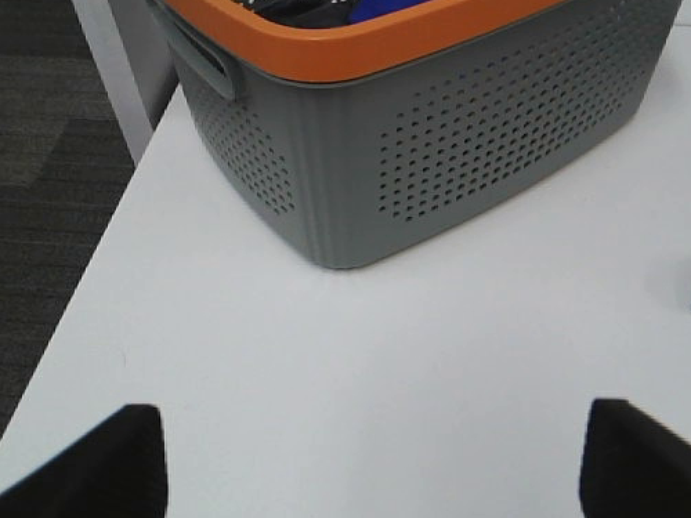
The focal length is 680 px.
camera to the basket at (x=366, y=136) distance pls
Answer: 37.9 cm
Is the basket within 2 cm of the gripper's line of approach?
Answer: yep
